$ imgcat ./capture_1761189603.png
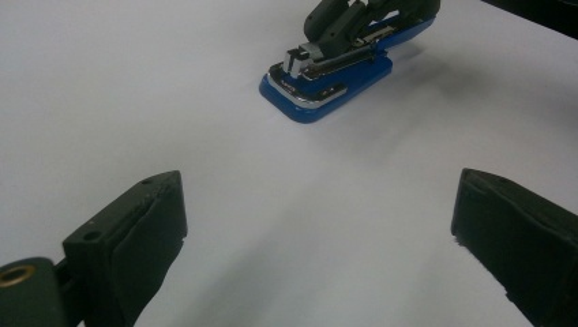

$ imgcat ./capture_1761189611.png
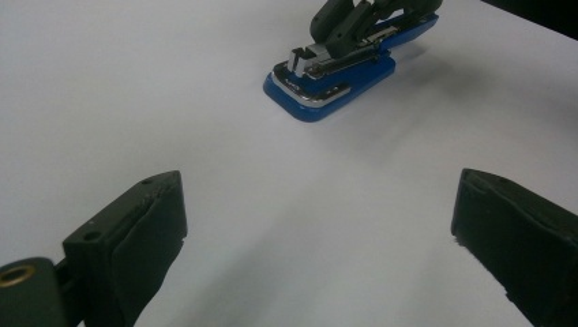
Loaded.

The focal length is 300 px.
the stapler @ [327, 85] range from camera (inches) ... 9.0
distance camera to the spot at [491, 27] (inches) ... 16.4
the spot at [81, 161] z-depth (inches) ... 6.6
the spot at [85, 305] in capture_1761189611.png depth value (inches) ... 2.4
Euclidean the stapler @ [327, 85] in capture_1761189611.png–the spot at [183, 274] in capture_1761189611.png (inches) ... 6.5
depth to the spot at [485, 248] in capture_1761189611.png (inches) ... 3.1
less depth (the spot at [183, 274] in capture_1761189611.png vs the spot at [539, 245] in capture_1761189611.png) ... spot at [539, 245] in capture_1761189611.png
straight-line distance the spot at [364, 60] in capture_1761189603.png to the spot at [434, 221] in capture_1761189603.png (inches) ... 5.9
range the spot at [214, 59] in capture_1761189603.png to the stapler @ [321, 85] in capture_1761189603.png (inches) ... 3.8
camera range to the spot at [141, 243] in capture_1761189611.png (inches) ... 2.7
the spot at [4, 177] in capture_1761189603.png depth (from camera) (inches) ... 6.0
